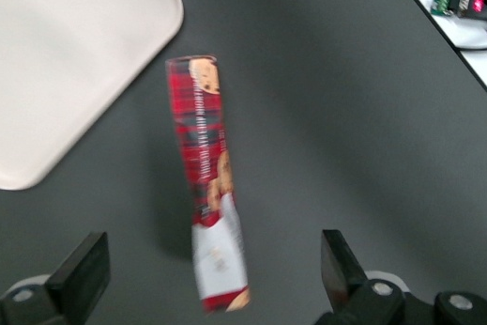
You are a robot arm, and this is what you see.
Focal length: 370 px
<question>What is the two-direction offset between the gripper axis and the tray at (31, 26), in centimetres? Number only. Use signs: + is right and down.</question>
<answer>-19.5, -10.7</answer>
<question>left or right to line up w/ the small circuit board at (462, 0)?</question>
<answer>right</answer>
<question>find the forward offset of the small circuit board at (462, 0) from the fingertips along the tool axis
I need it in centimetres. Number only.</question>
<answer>28.2</answer>
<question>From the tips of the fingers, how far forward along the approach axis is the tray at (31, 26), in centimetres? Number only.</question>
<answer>22.2</answer>
